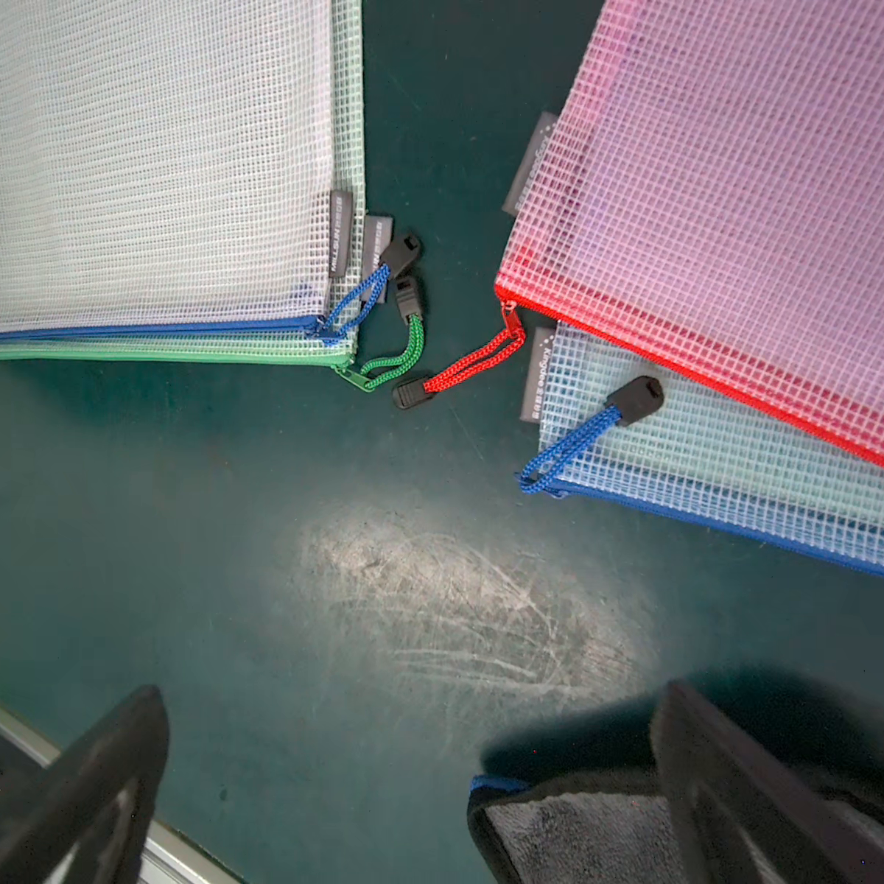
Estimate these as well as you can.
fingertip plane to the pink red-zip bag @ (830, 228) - 11.1 centimeters
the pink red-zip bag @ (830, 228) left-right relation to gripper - right
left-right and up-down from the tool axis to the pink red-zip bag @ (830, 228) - 13.7 centimeters to the right, 7.3 centimeters up
